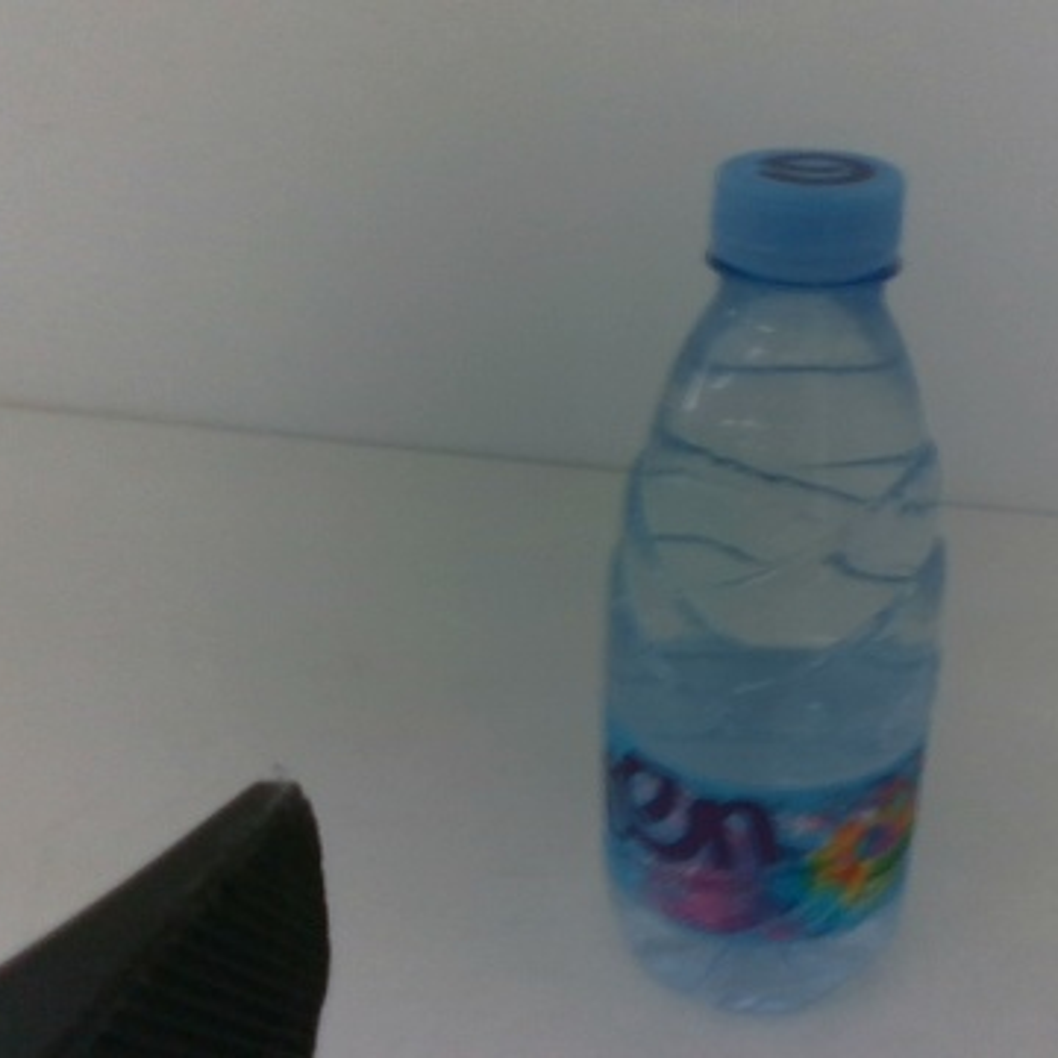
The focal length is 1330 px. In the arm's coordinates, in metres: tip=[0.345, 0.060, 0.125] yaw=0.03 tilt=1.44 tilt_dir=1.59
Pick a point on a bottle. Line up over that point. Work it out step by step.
Bottle: at (780, 589)
Spot straight below the gripper: below the picture
Offset right in the picture ≈ 0.016 m
Offset up in the picture ≈ 0.110 m
Picture right, in the arm's axes = (cos(yaw), sin(yaw)) = (cos(0.03), sin(0.03)) = (1.000, 0.030)
Picture up, in the arm's axes = (-sin(yaw), cos(yaw)) = (-0.030, 1.000)
Move = offset right × picture right + offset up × picture up = 0.016 × (1.000, 0.030) + 0.110 × (-0.030, 1.000) = (0.013, 0.110) m
Target = tip + move = (0.345, 0.060) + (0.013, 0.110) = (0.358, 0.170) m
Distance to move = √(0.013² + 0.110²) = 0.111 m
Lined up before moving (within 0.02 m)? 0.111 ≥ 0.02, so no
